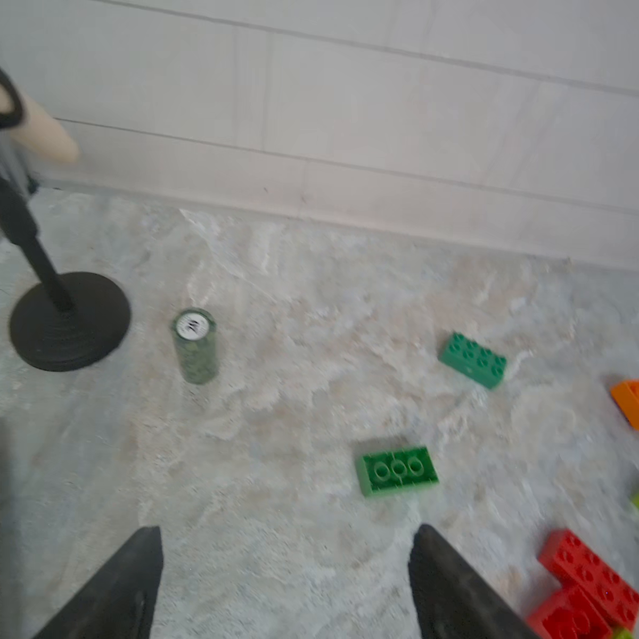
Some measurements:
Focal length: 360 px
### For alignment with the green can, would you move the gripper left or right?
Left

